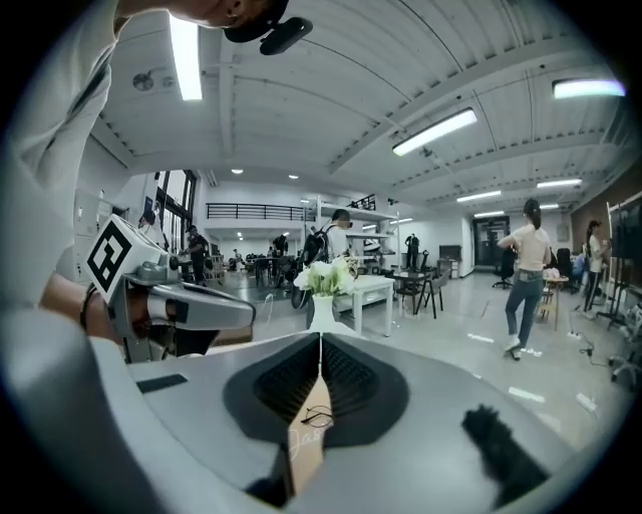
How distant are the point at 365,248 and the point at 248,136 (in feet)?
9.04

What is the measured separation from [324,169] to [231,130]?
6.014 ft

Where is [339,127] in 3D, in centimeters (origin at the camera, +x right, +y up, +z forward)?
(22.1, 190.9, 180.2)

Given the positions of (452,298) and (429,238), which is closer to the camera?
(452,298)

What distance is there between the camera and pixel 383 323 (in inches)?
85.24

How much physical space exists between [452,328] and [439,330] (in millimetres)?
229

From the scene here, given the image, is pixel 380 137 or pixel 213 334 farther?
pixel 380 137

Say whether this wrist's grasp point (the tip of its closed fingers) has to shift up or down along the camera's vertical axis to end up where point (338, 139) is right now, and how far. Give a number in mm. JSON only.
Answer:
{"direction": "up", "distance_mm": 1963}

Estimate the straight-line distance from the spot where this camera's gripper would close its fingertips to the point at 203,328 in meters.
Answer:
0.10

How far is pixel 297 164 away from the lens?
250.9 cm

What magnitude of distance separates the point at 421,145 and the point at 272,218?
456.6cm

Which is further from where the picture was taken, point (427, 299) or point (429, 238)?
point (429, 238)

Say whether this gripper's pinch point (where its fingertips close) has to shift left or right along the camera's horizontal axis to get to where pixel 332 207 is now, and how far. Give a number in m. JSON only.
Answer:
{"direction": "right", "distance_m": 0.134}

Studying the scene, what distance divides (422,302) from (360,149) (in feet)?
10.25

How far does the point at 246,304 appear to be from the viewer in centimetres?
14.0

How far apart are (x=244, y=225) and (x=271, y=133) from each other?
3.67m

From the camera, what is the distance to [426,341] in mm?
1542

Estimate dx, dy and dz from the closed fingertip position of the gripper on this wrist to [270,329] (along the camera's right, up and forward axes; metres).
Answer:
(-0.802, -1.021, 1.949)

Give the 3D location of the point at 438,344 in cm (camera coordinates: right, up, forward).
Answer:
(139.3, -105.9, 142.1)

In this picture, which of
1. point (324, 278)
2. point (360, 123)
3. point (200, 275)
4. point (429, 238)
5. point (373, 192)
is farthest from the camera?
point (429, 238)

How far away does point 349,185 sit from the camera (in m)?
3.16

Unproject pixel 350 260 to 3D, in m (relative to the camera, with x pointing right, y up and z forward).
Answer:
(0.072, -0.007, 0.412)

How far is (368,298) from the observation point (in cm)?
288.4

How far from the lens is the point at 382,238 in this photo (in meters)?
3.36

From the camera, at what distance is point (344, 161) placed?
8.053 ft

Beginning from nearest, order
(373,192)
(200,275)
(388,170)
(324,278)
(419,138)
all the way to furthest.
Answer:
(324,278)
(419,138)
(200,275)
(388,170)
(373,192)

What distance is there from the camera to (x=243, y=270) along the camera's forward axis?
4692 millimetres
